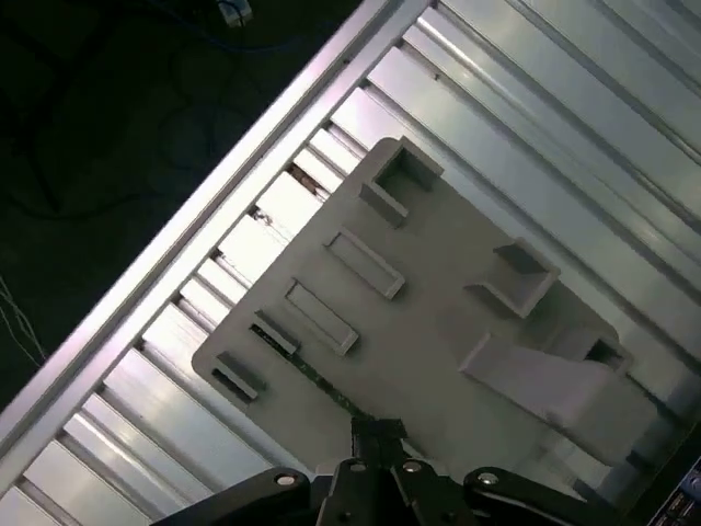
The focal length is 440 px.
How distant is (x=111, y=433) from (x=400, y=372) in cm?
20.1

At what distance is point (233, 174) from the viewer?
30.0 cm

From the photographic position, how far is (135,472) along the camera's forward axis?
29.1 cm

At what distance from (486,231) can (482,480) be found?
214 millimetres

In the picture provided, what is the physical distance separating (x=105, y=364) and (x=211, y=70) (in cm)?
104.7

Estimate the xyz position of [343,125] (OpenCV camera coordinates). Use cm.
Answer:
(-0.4, -10.1, 30.4)

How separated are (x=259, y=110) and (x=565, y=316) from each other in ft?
3.379

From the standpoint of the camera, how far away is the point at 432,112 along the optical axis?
30.7cm

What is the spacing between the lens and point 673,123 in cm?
31.2

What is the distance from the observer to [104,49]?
1125 millimetres

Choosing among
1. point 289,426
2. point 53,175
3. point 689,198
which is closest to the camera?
point 289,426

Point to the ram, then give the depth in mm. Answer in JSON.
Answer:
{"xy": [312, 372], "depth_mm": 283}

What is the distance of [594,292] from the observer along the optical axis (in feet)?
1.000

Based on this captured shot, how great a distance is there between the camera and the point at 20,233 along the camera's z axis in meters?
1.112

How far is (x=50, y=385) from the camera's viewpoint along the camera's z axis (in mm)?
290

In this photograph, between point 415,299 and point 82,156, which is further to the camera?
point 82,156

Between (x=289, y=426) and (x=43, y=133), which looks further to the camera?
(x=43, y=133)

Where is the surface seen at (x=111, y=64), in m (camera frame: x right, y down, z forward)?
(-0.623, -0.539, 1.125)
